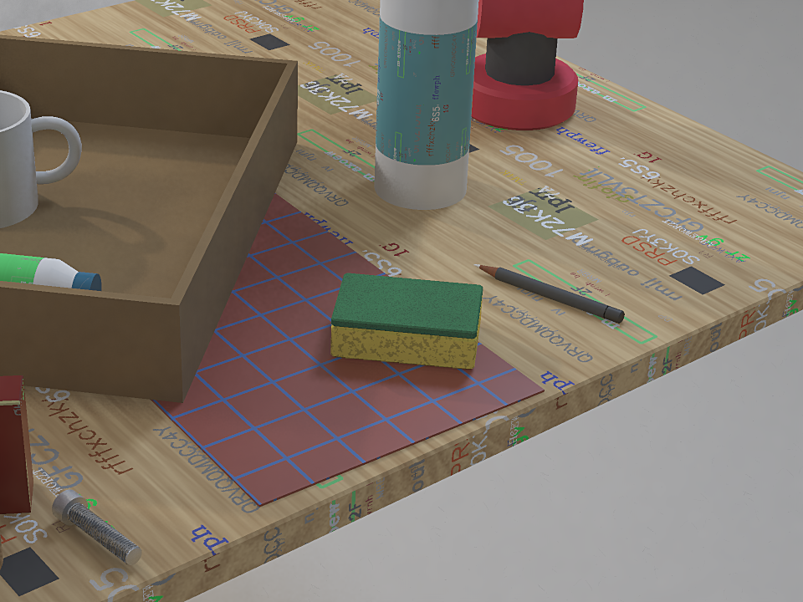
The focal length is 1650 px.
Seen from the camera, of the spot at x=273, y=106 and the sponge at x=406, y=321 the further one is the spot at x=273, y=106.
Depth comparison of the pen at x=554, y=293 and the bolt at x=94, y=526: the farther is the pen.
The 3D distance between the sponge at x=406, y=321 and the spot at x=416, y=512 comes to 1.2 m.
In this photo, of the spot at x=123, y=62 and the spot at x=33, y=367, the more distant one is the spot at x=123, y=62.
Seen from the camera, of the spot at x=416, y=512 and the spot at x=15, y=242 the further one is the spot at x=416, y=512.
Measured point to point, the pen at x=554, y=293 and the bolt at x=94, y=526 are 0.4 m apart.
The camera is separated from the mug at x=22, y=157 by 1.3 m.
